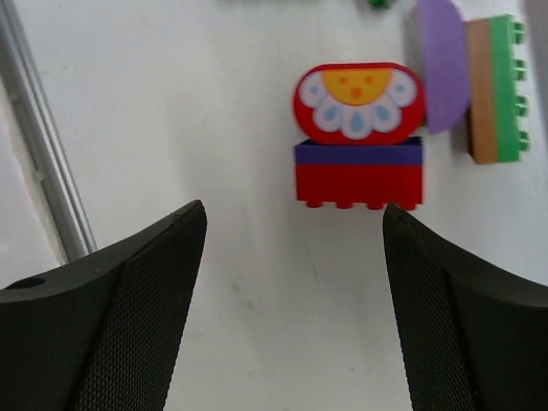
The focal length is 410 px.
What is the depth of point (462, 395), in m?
0.076
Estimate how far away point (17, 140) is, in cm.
28.9
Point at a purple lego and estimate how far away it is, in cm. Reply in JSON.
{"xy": [442, 35], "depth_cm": 17.9}
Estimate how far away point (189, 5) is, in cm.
23.9
